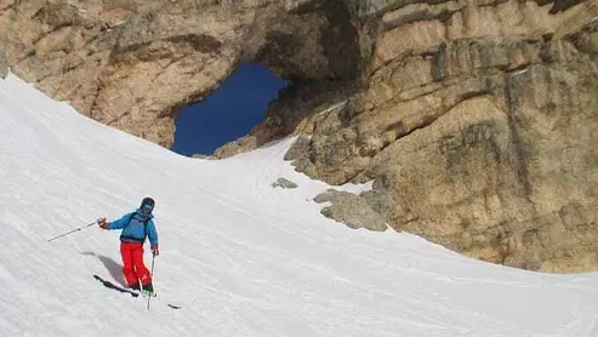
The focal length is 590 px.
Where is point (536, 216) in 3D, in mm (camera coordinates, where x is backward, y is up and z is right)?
(-26865, -2201, 10926)

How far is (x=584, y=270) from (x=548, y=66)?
1072 cm

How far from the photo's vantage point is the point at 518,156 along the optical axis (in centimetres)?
2808

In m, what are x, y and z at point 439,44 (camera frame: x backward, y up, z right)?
(-32.71, 6.98, 7.90)

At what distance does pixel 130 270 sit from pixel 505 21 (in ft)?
91.4

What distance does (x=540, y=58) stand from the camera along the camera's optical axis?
30.2m

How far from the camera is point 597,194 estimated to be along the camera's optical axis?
26725 millimetres

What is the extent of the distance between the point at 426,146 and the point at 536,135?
540 centimetres

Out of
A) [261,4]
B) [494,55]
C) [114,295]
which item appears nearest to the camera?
[114,295]

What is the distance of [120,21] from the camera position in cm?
4328

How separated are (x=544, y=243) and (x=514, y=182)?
3187mm

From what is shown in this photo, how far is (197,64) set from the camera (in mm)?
41743

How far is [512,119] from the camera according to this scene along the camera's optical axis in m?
29.1

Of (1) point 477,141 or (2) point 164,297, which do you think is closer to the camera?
(2) point 164,297

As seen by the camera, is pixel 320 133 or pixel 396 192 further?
pixel 320 133

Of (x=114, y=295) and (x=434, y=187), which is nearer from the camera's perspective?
(x=114, y=295)

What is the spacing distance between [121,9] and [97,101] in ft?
24.9

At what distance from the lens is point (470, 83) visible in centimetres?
3066

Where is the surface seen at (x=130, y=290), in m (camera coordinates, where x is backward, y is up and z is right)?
(-10.12, -2.03, -2.82)

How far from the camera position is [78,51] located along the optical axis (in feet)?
136

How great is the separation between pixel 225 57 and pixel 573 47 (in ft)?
74.5

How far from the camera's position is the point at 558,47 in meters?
29.9

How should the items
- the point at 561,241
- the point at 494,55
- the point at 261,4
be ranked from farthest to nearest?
1. the point at 261,4
2. the point at 494,55
3. the point at 561,241
